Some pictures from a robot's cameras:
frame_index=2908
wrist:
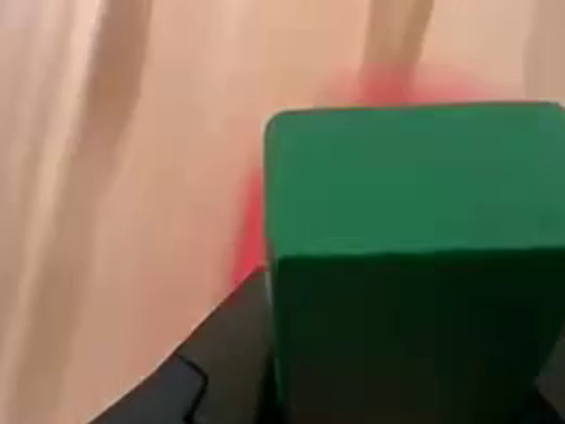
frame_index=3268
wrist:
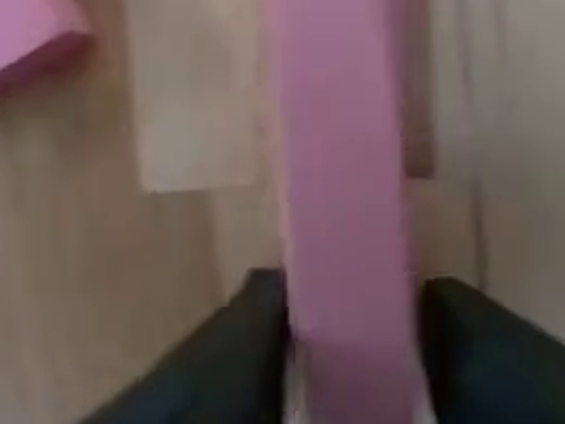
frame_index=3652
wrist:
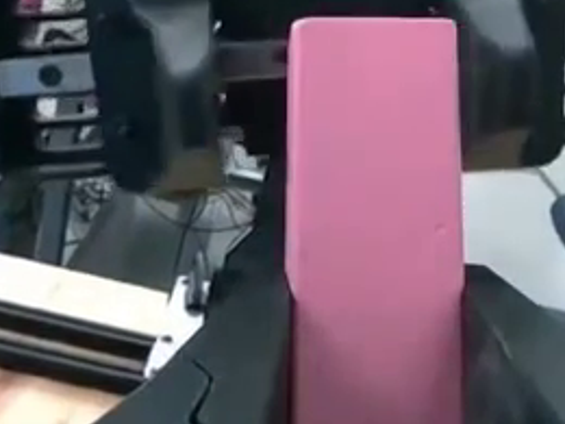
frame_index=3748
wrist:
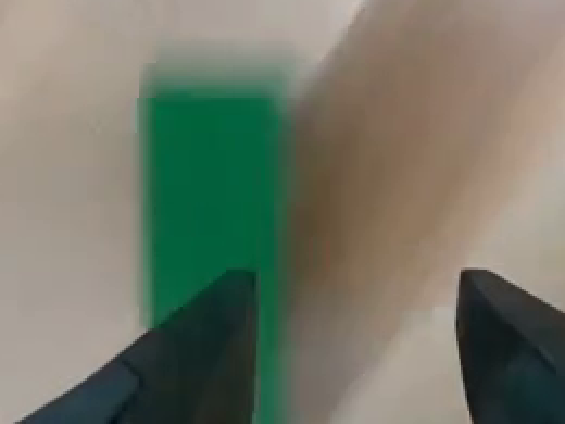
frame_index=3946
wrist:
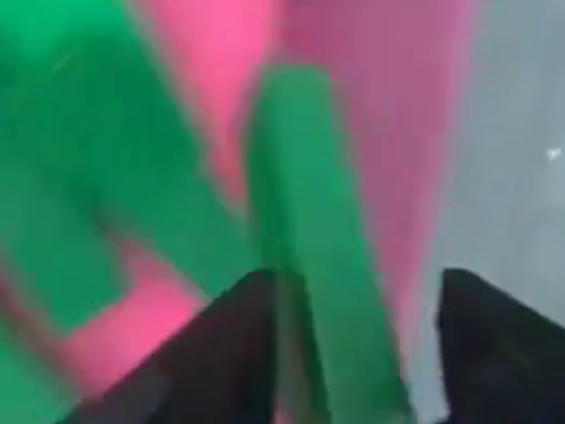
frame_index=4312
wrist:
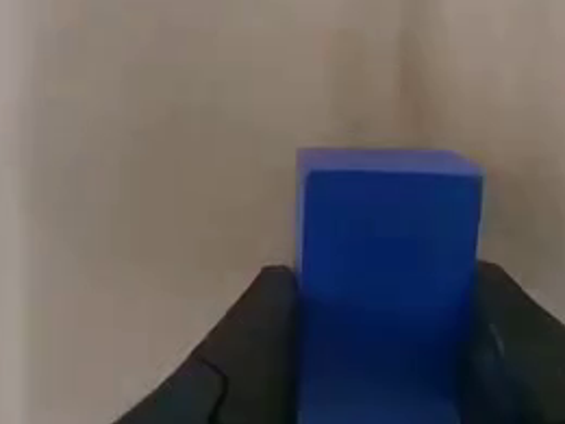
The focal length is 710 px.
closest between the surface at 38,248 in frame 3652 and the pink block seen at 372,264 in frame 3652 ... The pink block seen at 372,264 in frame 3652
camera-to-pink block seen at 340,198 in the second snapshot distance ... 7.7 centimeters
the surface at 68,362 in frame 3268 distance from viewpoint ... 10.3 centimeters
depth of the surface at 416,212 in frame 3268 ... 9.6 centimeters
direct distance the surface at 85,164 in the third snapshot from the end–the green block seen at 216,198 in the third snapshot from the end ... 2.9 centimeters
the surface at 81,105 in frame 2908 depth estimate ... 21.6 centimeters
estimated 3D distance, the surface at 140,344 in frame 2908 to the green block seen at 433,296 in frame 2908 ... 17.7 centimeters
